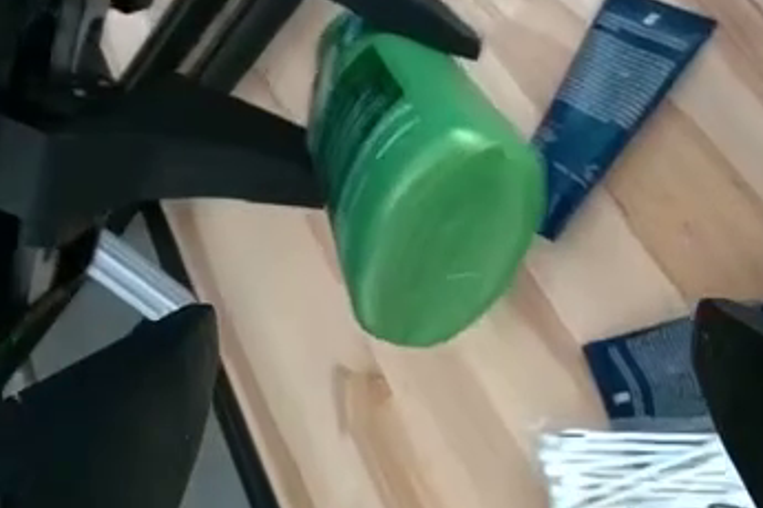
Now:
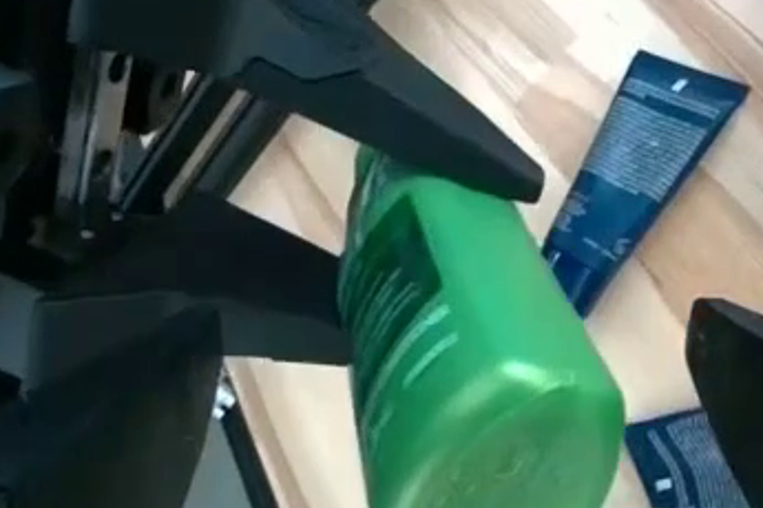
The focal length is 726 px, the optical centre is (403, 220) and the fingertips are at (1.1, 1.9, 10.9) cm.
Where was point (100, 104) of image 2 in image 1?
out of view
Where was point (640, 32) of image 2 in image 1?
out of view
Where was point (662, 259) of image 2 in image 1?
[630, 190]
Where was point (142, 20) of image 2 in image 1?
out of view
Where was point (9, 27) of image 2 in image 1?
out of view
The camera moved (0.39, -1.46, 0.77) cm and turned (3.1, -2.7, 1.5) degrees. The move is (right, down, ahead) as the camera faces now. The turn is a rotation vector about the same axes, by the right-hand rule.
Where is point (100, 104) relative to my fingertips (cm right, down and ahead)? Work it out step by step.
In image 1: out of view, so can't triangulate
Depth by eye ≈ 13.1 cm
Right of the camera = (x − centre x) × depth / focal length = (100 − 403) × 13.1 / 726 = -5.5 cm
Down from the camera = (y − centre y) × depth / focal length = (104 − 220) × 13.1 / 726 = -2.1 cm
Offset = (right, down, depth) − fingertips = (-5.5, -2.1, 13.1) − (1.1, 1.9, 10.9) = (-6.6, -4.0, 2.2) cm
If I closed now, would that point be between the fingertips? no
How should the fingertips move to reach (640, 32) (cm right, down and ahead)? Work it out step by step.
In image 1: out of view, so can't triangulate
Depth by eye ≈ 28.8 cm
Right of the camera ≈ 9.5 cm
Down from the camera ≈ -7.6 cm
Offset = (right, down, depth) − fingertips = (9.5, -7.6, 28.8) − (1.1, 1.9, 10.9) = (8.4, -9.5, 17.9) cm
If I closed now, would that point be between the fingertips? no
